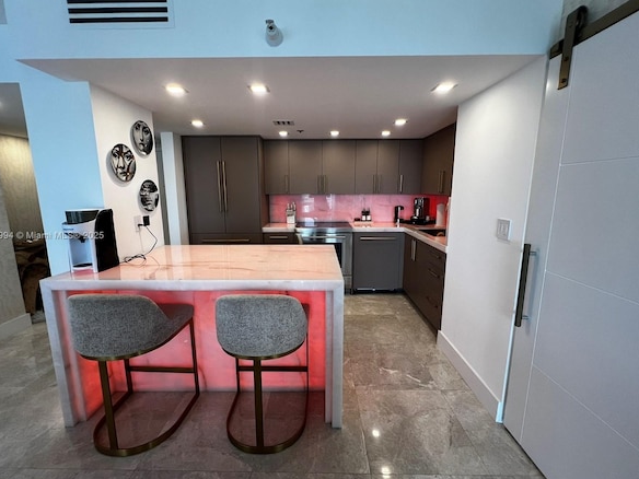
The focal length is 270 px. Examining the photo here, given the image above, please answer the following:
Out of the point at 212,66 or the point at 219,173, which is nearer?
the point at 212,66

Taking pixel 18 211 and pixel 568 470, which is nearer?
pixel 568 470

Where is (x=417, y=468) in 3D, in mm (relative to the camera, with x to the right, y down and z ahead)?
(509, 1194, 1420)

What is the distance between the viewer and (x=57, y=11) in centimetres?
132

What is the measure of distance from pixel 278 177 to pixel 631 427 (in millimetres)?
3660

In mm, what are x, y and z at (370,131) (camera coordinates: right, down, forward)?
(613, -1315, 3232)

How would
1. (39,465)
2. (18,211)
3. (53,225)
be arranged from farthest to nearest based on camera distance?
(18,211)
(53,225)
(39,465)

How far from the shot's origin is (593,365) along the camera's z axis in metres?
1.13

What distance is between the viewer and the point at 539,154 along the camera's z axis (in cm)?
138

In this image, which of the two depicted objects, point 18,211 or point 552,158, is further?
point 18,211

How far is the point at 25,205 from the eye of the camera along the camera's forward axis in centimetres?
318

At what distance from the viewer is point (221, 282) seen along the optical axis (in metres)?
1.44

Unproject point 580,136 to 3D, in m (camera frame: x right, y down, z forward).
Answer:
(1.13, -0.45, 1.17)

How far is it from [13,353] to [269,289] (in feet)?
8.97

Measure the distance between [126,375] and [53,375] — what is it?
2.40 feet

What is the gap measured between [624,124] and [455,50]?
77cm

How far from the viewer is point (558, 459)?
1306mm

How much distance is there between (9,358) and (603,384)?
404cm

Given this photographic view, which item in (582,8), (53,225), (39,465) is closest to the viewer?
(582,8)

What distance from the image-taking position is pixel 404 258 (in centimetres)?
363

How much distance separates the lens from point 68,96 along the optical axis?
65.3 inches

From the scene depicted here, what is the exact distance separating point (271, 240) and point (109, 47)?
2612 millimetres

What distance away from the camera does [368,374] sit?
2.14 m
